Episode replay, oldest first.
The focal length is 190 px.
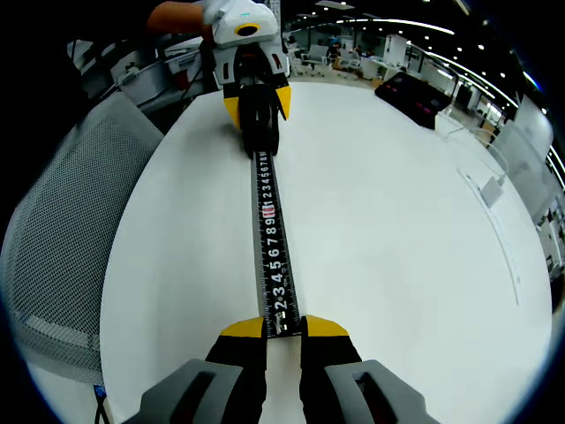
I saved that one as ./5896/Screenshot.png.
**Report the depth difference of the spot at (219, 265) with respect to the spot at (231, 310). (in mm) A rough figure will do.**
Seen from the camera, the spot at (219, 265) lies further off than the spot at (231, 310) by about 20 mm.

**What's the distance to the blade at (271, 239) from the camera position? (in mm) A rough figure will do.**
The camera is separated from the blade at (271, 239) by 152 mm.

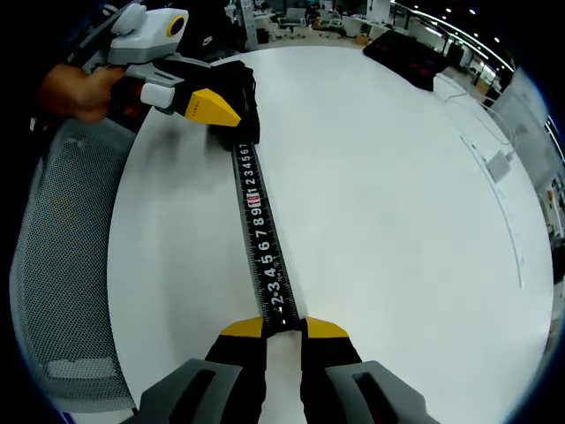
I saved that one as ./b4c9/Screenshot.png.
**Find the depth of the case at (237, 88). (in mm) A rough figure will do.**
Judging by eye, the case at (237, 88) is 138 mm from the camera.

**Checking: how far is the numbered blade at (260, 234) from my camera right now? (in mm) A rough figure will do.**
The z-distance from the camera to the numbered blade at (260, 234) is 129 mm.

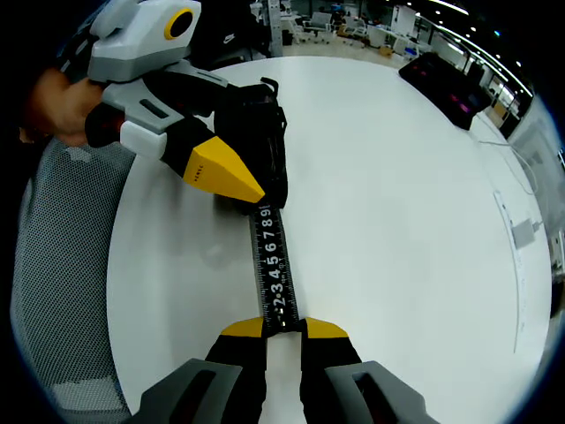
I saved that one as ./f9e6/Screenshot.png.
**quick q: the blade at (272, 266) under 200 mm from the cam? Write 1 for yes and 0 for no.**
1

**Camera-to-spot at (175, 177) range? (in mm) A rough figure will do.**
The estimated depth of the spot at (175, 177) from the camera is 183 mm.

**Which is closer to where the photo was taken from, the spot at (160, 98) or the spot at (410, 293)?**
Comparing how far the spot at (160, 98) and the spot at (410, 293) are from the camera, the nearer is the spot at (160, 98).

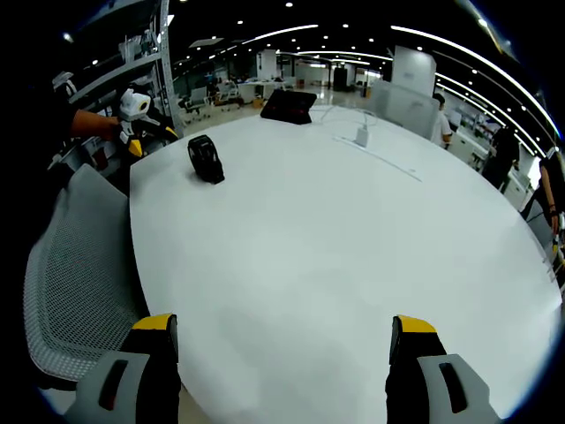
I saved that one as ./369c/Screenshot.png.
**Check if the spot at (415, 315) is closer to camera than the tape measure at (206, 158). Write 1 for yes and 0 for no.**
1

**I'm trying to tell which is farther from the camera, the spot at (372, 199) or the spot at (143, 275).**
Of the spot at (372, 199) and the spot at (143, 275), the one sitting further away is the spot at (372, 199).

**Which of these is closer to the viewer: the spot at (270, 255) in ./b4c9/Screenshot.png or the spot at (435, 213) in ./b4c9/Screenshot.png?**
Looking at the spot at (270, 255) in ./b4c9/Screenshot.png and the spot at (435, 213) in ./b4c9/Screenshot.png, the camera sits closer to the spot at (270, 255) in ./b4c9/Screenshot.png.

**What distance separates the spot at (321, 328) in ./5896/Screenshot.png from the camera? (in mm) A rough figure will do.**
From where the picture was taken, the spot at (321, 328) in ./5896/Screenshot.png is about 85 mm away.

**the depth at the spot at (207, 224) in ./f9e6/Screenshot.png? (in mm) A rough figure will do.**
The camera is separated from the spot at (207, 224) in ./f9e6/Screenshot.png by 157 mm.

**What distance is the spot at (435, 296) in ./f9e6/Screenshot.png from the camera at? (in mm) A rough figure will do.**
The spot at (435, 296) in ./f9e6/Screenshot.png is at a depth of 121 mm.

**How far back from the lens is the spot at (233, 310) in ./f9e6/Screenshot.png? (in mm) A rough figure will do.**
The image puts the spot at (233, 310) in ./f9e6/Screenshot.png at a depth of 129 mm.

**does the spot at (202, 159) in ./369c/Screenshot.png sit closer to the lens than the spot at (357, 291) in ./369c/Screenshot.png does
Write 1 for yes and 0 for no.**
0

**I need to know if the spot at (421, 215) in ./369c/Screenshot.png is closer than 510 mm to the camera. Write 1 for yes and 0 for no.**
1

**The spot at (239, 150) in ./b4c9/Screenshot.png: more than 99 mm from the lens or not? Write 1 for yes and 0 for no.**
1

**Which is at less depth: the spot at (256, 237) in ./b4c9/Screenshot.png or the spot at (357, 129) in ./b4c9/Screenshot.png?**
Looking at the spot at (256, 237) in ./b4c9/Screenshot.png and the spot at (357, 129) in ./b4c9/Screenshot.png, what sits nearer the lens is the spot at (256, 237) in ./b4c9/Screenshot.png.

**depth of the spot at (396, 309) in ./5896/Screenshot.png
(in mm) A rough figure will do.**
The camera sees the spot at (396, 309) in ./5896/Screenshot.png at a depth of 125 mm.

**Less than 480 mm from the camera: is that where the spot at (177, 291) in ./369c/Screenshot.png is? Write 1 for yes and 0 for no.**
1

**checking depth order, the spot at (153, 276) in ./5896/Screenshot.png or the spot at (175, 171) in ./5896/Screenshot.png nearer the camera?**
Between the spot at (153, 276) in ./5896/Screenshot.png and the spot at (175, 171) in ./5896/Screenshot.png, the one closer to the camera is the spot at (153, 276) in ./5896/Screenshot.png.

